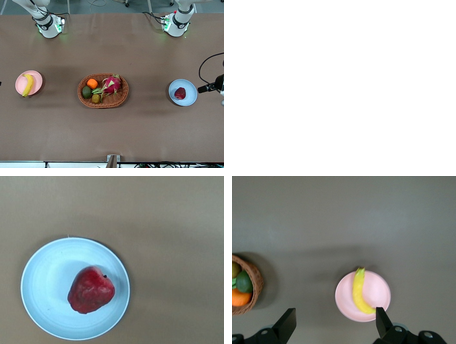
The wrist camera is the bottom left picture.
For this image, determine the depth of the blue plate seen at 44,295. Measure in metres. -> 0.472
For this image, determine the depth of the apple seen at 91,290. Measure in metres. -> 0.381
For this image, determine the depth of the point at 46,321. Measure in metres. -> 0.476
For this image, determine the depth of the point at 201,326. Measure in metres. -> 0.509
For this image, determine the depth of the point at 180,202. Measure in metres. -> 0.451
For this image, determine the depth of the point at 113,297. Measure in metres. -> 0.471
